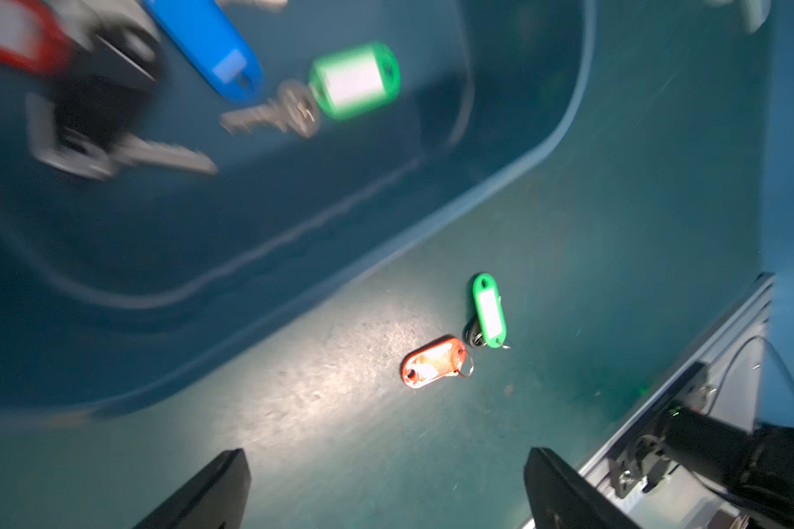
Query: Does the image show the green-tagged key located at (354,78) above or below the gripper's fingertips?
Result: above
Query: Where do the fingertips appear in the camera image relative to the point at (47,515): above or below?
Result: above
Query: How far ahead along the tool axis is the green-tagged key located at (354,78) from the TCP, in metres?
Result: 0.103 metres
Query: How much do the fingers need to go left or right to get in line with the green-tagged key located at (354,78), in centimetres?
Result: left 1.6 centimetres
